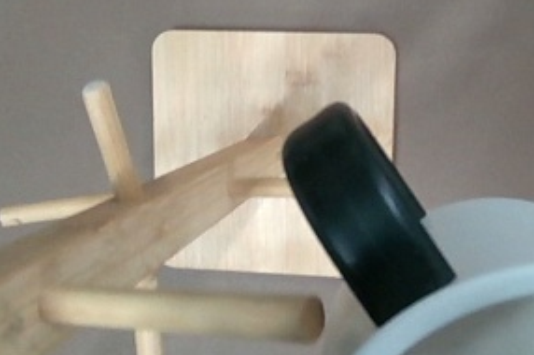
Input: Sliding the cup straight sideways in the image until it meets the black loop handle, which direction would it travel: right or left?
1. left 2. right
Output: 1
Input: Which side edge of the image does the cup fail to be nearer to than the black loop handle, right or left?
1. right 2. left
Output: 2
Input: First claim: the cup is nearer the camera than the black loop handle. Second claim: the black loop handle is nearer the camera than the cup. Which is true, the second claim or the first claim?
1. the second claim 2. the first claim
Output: 1
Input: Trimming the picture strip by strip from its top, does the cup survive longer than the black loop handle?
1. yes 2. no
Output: 1
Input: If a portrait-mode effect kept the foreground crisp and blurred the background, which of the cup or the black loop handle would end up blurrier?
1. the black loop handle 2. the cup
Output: 2
